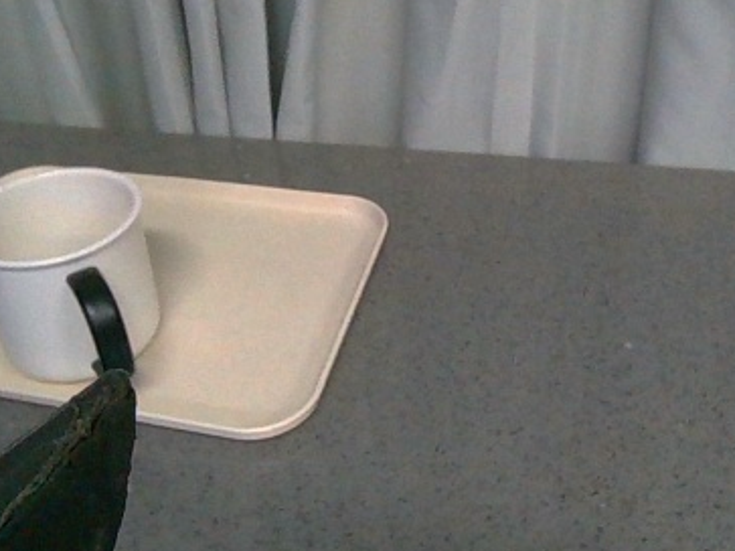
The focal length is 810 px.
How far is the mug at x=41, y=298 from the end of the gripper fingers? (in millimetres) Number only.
361
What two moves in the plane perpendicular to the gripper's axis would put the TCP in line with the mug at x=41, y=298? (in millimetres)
192 to the left, 169 down
